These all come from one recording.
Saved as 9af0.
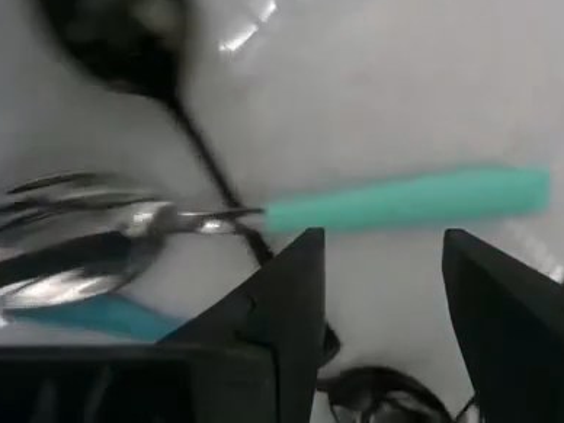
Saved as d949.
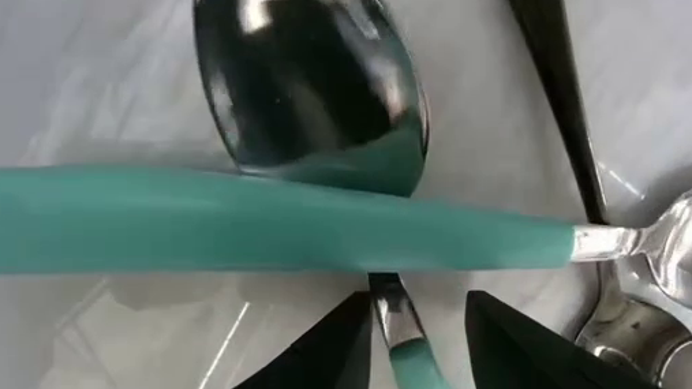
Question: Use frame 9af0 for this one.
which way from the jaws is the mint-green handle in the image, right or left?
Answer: right

